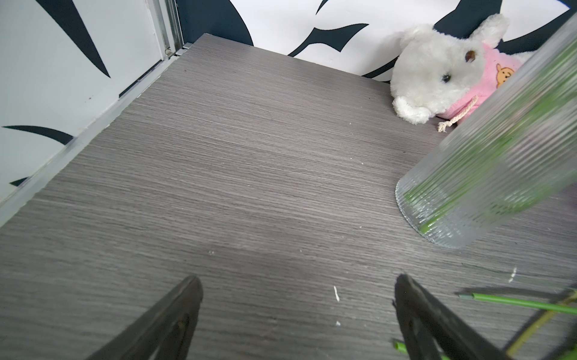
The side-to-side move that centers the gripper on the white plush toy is 22.3 centimetres right.
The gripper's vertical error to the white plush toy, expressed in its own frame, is 8.0 centimetres up.
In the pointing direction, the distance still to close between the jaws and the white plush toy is 25.6 centimetres.
